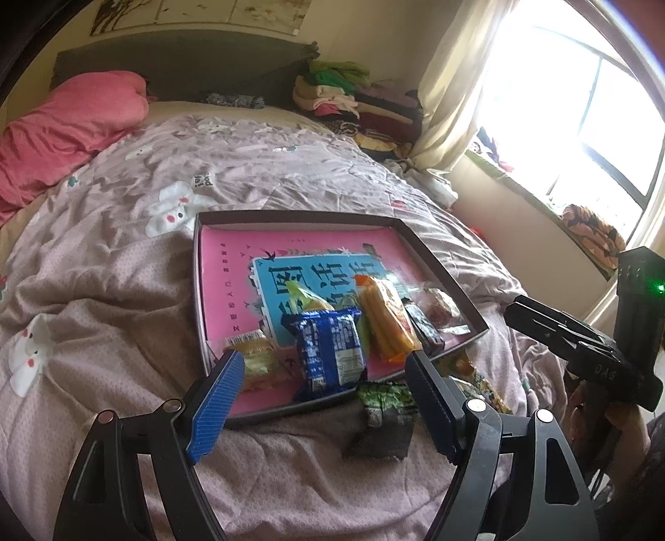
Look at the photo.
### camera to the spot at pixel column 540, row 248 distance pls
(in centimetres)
120.6 centimetres from the camera.

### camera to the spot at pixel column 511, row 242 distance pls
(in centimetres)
137.5 centimetres from the camera.

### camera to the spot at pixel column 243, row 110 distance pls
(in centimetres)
119.8 centimetres from the camera.

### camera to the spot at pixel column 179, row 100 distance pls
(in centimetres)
122.2 centimetres from the camera.

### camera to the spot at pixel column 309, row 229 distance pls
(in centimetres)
34.1 centimetres from the camera.

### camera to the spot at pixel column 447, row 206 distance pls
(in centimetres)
141.7 centimetres from the camera.

